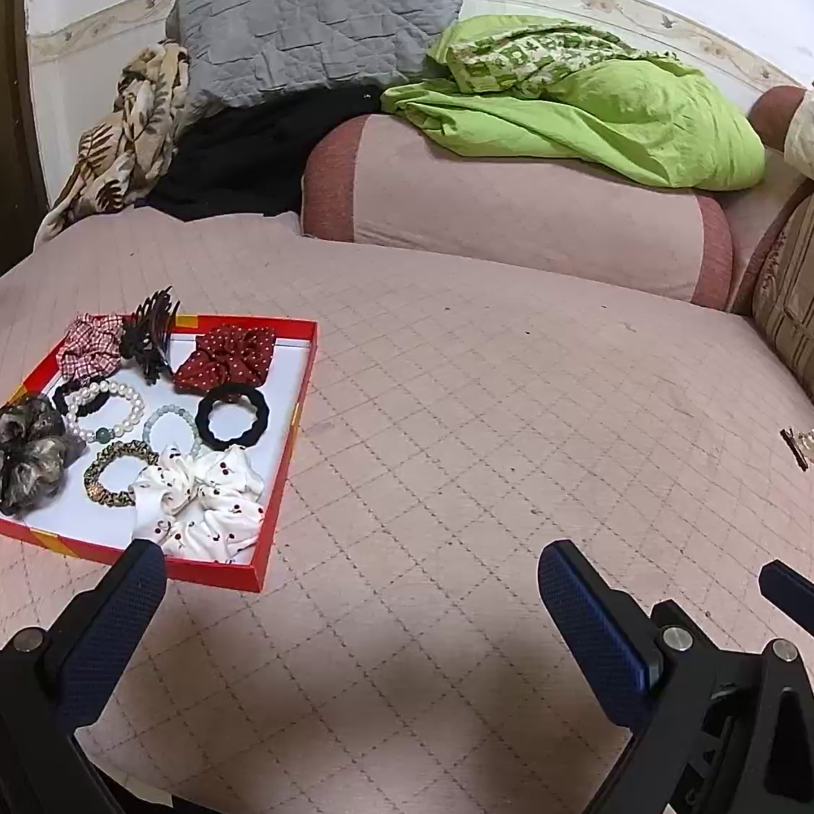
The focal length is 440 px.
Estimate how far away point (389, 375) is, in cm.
40.2
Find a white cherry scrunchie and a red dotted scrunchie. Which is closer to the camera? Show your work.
White cherry scrunchie: at (202, 503), depth ≈ 24.6 cm
Red dotted scrunchie: at (231, 359), depth ≈ 34.7 cm
Comparison: 24.6 < 34.7
Answer: white cherry scrunchie
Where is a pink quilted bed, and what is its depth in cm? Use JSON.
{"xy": [466, 438], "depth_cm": 34.5}
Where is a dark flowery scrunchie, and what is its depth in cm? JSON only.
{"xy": [22, 456], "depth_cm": 24.9}
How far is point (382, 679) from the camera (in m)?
0.203
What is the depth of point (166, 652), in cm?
20.5
